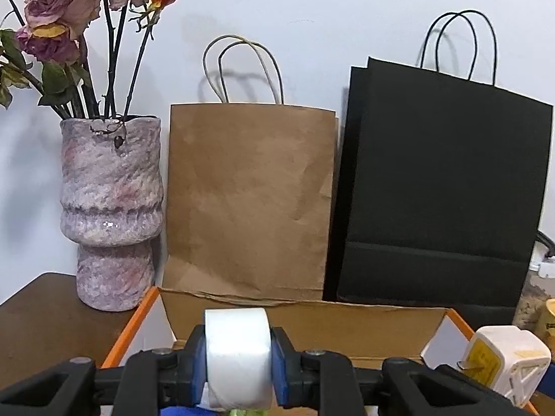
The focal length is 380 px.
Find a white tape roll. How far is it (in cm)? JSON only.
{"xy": [237, 335], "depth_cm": 12.4}
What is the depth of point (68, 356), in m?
0.367
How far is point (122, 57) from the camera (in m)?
0.470
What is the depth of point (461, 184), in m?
0.368
